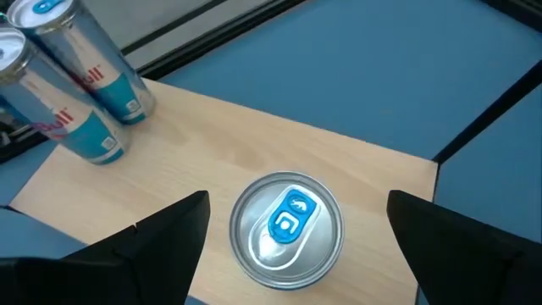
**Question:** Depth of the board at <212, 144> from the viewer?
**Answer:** 12.6 in.

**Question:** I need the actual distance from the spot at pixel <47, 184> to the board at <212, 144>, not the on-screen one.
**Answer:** 7.9 in.

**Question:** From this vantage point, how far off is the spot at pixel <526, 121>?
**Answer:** 13.1 in.

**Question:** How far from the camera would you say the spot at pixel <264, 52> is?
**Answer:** 17.2 in.

